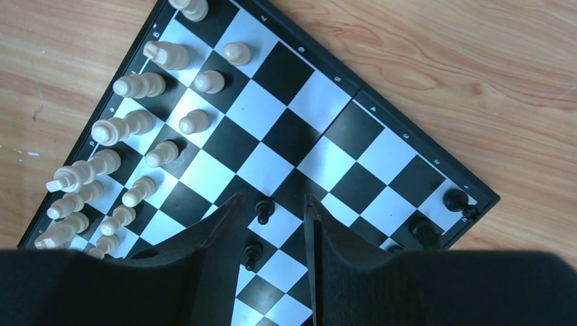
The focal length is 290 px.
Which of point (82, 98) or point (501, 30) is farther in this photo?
point (82, 98)

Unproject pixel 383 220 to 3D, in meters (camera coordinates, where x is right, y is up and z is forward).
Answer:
(0.077, -0.047, 0.230)

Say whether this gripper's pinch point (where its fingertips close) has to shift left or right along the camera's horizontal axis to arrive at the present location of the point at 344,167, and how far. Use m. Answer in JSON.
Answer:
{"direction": "right", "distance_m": 0.050}

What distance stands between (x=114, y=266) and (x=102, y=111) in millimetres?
207

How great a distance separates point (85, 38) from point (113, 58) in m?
0.023

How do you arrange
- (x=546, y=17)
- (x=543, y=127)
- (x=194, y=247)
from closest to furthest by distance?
(x=194, y=247)
(x=546, y=17)
(x=543, y=127)

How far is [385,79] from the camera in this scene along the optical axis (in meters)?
0.216

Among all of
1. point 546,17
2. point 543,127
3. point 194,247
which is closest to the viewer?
point 194,247

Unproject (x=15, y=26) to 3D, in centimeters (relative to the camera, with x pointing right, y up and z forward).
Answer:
(-19.5, 9.8, 21.1)

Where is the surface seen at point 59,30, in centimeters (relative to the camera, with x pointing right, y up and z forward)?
(-16.4, 9.5, 21.1)

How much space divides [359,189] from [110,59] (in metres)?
0.210

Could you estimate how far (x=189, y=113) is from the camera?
201 mm

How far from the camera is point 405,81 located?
21.6 cm

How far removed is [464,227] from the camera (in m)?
0.231

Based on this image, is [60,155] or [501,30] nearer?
[501,30]

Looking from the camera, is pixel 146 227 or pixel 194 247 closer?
pixel 194 247

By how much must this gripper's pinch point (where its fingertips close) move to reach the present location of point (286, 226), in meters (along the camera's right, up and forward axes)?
(0.006, -0.032, 0.084)

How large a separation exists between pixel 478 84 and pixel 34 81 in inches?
13.20

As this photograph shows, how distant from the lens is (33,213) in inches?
10.01

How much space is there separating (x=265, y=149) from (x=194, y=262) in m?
0.153

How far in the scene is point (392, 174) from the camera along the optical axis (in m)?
0.220

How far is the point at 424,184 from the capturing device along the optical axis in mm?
221

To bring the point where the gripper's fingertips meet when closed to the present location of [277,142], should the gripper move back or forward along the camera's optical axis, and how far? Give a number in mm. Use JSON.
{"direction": "forward", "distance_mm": 65}

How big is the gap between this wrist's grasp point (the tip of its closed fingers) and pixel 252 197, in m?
0.081

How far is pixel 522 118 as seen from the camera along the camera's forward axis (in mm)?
222

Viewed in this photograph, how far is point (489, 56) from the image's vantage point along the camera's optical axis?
210mm

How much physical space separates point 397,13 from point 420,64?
39mm
